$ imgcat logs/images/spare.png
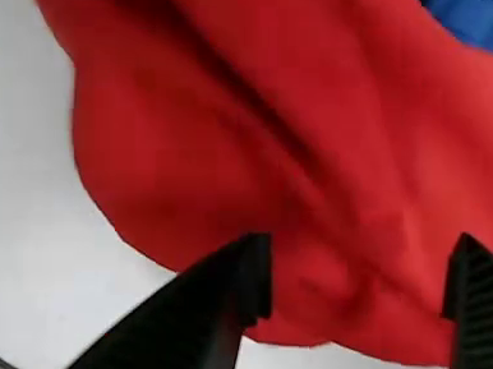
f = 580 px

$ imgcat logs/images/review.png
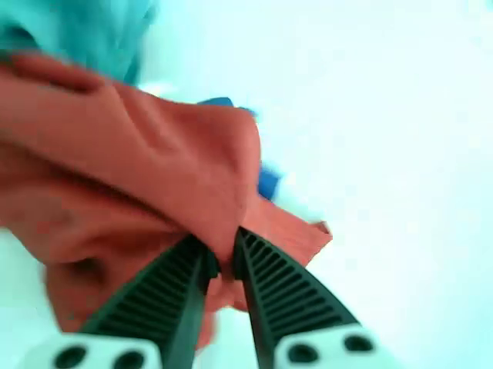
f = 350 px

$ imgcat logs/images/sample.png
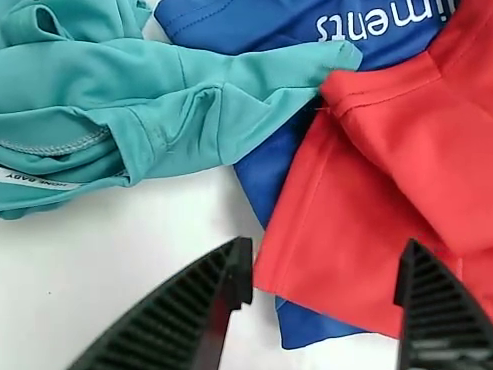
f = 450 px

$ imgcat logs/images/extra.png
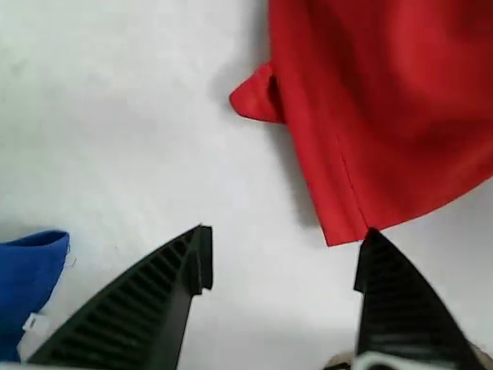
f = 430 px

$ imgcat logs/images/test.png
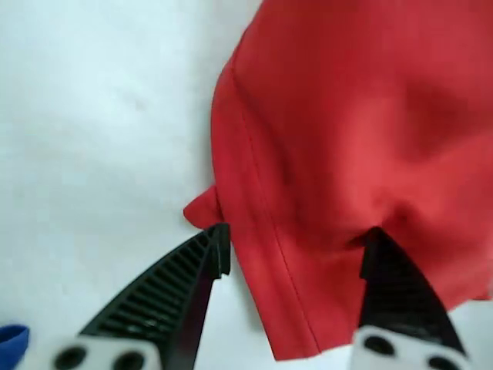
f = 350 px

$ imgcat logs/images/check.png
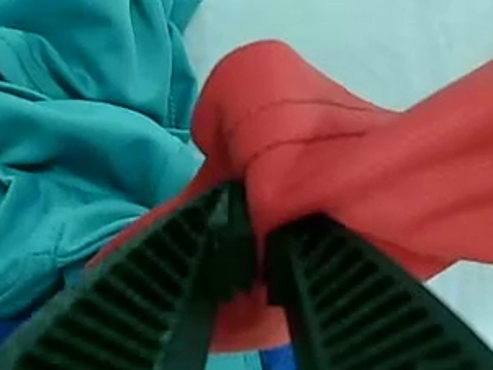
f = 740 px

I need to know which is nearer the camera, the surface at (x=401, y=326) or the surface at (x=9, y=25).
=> the surface at (x=401, y=326)
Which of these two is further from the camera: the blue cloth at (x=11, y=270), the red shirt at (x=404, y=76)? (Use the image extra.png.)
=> the blue cloth
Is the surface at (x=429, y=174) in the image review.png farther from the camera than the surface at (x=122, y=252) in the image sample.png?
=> no
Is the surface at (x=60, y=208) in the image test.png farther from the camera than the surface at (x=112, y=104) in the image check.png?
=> no
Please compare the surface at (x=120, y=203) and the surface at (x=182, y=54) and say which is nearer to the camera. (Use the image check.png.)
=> the surface at (x=120, y=203)
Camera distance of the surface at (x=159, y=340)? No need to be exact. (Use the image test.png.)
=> 0.08 m
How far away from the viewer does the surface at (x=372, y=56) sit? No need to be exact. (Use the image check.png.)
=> 0.26 m
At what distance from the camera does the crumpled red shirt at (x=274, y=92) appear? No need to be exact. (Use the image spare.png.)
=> 0.18 m
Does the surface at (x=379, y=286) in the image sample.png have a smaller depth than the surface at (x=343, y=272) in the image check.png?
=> no
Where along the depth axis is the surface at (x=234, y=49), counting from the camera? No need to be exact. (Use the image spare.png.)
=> 0.18 m
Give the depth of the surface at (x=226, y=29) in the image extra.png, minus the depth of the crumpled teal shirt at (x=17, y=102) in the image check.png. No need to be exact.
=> -0.05 m
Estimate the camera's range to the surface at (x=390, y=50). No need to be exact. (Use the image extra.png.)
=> 0.17 m
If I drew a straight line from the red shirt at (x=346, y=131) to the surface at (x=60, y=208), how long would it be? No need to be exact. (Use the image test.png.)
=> 0.13 m
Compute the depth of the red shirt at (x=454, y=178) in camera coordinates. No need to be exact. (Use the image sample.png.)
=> 0.21 m
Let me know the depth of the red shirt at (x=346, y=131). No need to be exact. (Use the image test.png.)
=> 0.12 m
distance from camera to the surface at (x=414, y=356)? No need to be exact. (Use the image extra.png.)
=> 0.08 m
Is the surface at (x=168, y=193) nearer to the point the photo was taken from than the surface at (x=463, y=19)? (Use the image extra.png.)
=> no
